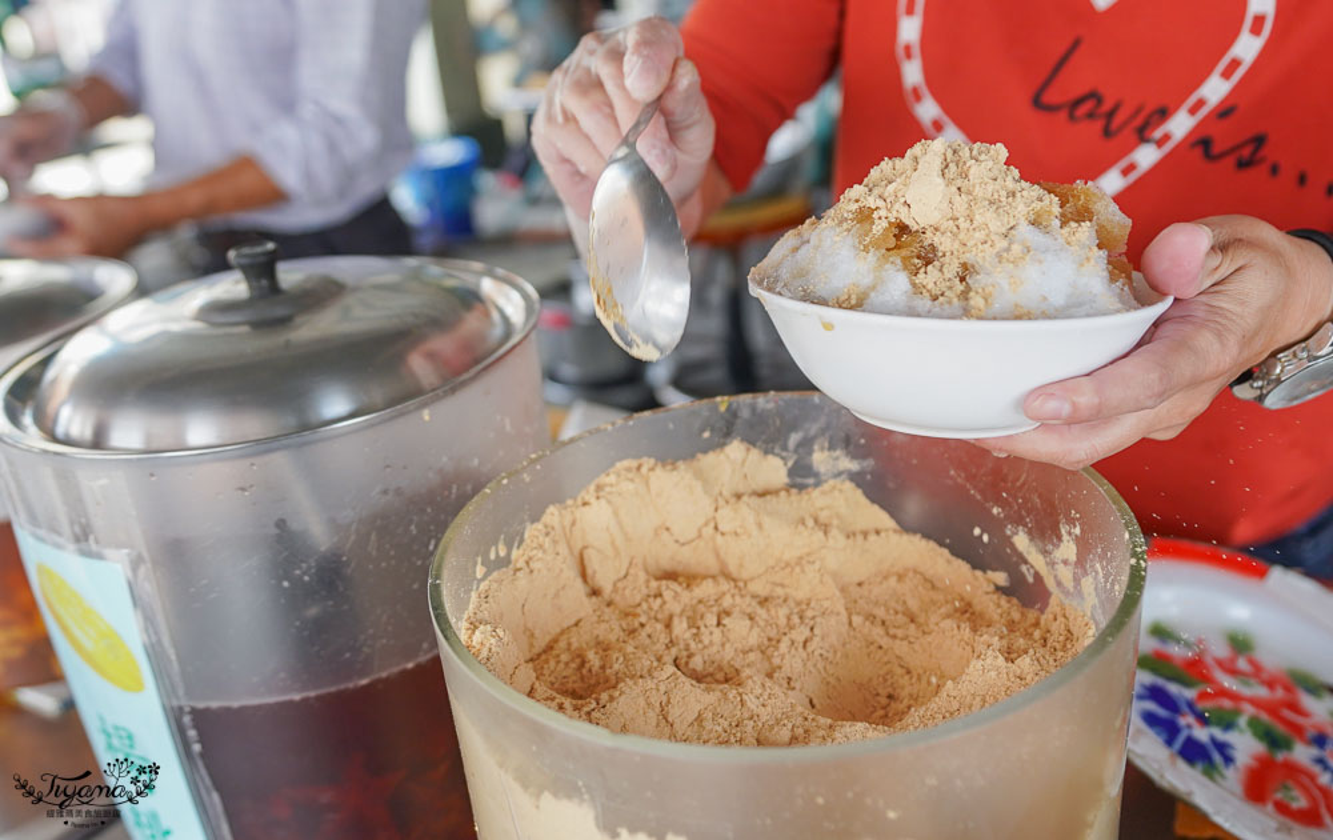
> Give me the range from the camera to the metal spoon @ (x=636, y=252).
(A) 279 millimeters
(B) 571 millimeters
B
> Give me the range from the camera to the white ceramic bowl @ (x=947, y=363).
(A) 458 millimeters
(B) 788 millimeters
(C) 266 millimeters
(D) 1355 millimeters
A
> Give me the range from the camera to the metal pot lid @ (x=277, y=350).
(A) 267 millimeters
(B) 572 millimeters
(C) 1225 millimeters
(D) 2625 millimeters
B
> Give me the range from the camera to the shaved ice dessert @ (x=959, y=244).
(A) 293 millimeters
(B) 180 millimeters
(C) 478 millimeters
C
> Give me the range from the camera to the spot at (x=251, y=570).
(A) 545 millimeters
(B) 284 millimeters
A
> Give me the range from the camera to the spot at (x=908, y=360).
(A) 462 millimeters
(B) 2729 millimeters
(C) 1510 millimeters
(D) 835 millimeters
A
